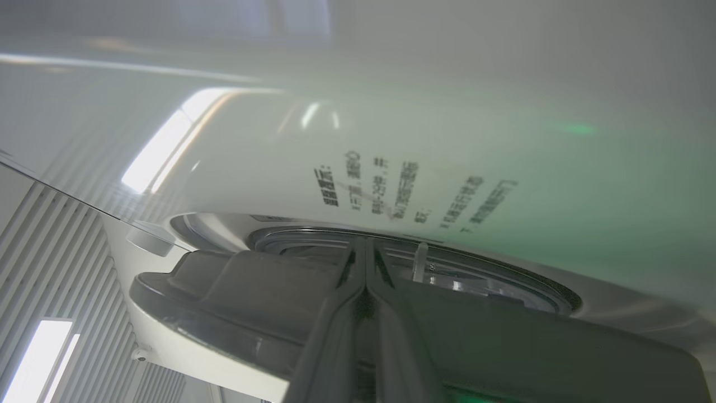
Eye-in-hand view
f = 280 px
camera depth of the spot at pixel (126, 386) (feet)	8.7
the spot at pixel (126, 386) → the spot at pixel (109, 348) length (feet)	1.9
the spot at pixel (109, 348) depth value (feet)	7.9
